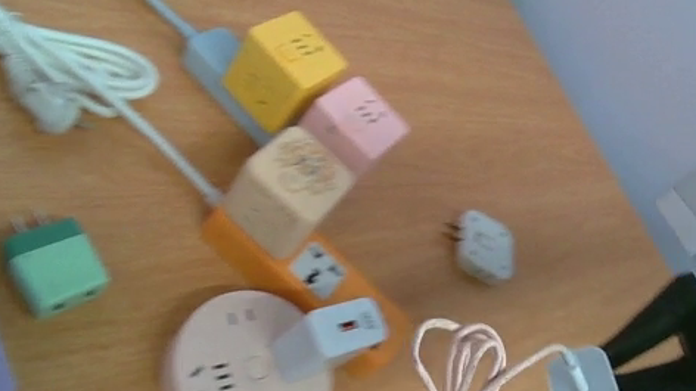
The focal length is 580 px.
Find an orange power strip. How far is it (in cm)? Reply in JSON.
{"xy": [298, 266], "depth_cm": 39.6}
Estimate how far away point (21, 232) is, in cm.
33.8
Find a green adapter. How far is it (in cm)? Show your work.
Pixel: (53, 266)
Edges: (32, 224), (76, 305)
Size in pixels = √((76 - 32)² + (305 - 224)²) = 92 px
Physical size ≈ 5.1 cm
Depth = focal length × physical size / size in pixels = 580 × 5.1 / 92 = 32.2 cm
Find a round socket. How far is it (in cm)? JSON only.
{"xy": [248, 371], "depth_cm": 34.2}
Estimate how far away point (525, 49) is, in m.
0.848
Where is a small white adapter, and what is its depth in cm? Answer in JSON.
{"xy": [487, 247], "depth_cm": 54.2}
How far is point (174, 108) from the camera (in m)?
0.444
